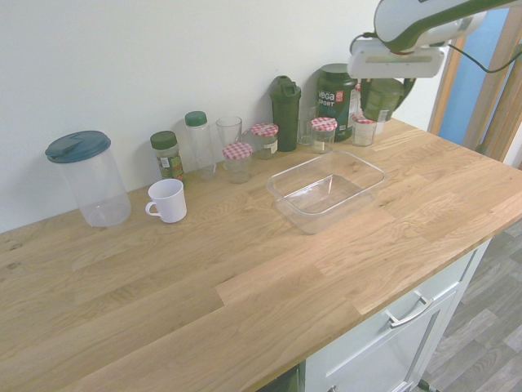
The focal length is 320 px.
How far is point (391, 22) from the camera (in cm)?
49.7
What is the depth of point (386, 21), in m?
0.503
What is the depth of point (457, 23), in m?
0.503
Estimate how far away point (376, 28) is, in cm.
53.0
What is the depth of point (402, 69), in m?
0.696
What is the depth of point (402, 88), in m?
0.742
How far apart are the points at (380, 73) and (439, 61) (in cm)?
11.9
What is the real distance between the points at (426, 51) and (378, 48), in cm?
9.7
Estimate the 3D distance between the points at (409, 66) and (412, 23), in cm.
23.9
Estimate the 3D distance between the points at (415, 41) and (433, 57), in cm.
21.4
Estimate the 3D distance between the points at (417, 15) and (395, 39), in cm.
4.8
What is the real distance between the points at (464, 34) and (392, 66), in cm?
16.4
